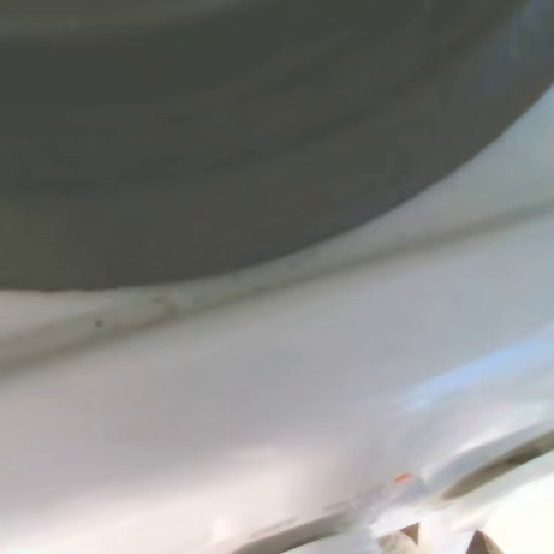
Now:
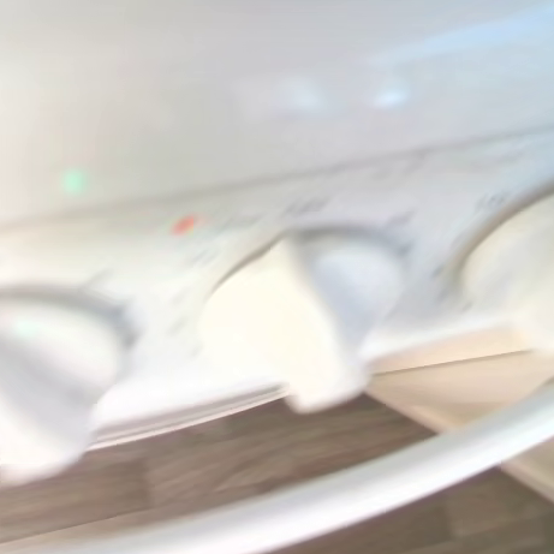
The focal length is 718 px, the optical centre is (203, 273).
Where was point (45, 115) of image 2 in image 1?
out of view
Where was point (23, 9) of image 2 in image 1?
out of view
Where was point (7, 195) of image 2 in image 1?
out of view
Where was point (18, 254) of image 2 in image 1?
out of view
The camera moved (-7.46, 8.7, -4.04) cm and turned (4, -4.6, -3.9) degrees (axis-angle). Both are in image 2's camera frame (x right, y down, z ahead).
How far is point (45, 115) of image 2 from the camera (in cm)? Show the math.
In image 1: out of view, so can't triangulate
Depth ~ 12.0 cm
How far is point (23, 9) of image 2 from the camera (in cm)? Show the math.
In image 1: out of view, so can't triangulate
Depth ~ 11.5 cm
